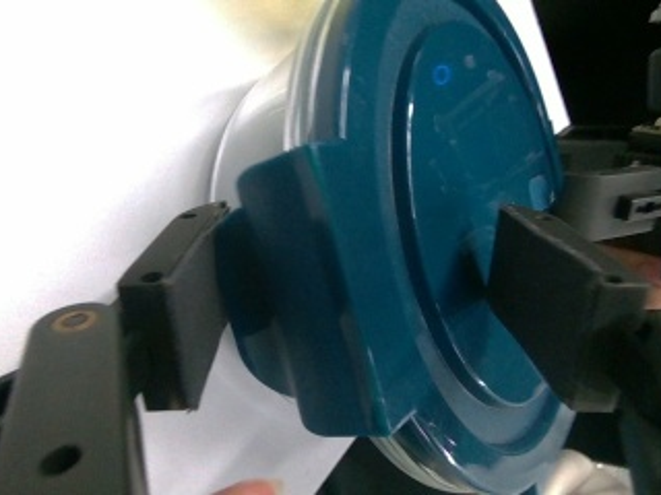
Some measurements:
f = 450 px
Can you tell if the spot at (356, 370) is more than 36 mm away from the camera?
Yes

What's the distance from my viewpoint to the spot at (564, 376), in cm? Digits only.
7.7

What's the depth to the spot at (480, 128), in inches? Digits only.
4.6

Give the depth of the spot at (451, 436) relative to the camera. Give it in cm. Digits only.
9.5

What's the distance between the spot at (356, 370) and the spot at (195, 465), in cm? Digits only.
7.1

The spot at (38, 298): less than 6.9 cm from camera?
No

